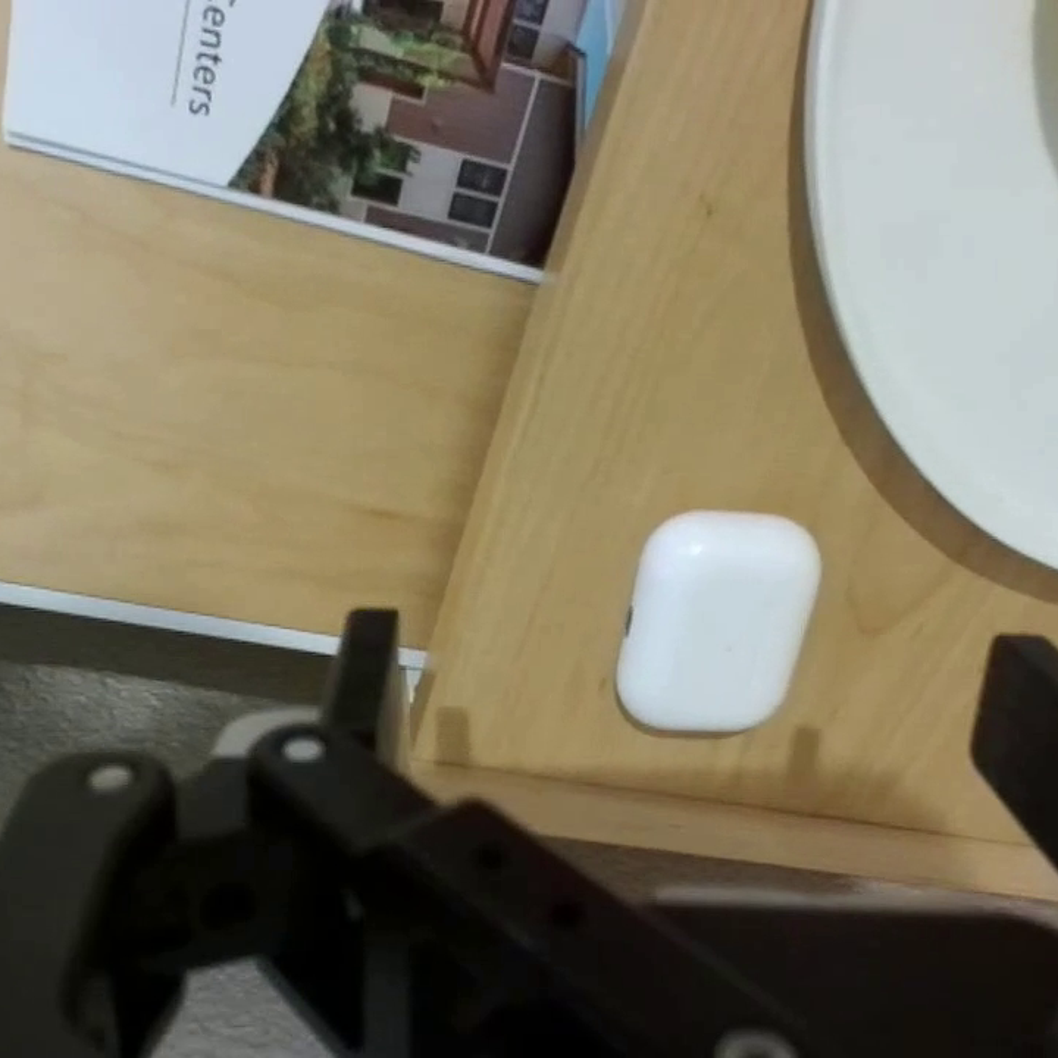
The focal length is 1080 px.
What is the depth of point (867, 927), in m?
0.094
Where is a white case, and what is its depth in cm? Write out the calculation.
Position in the image: (720, 619)
Endpoints: (693, 735), (742, 511)
Apparent size = sqrt((742 - 693)^2 + (735 - 511)^2) = 229 px
Actual size ≈ 5.8 cm
Depth = focal length * actual size / apparent size = 1080 * 5.8 / 229 = 27.4 cm
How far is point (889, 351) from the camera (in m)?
0.238
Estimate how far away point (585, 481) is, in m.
0.258
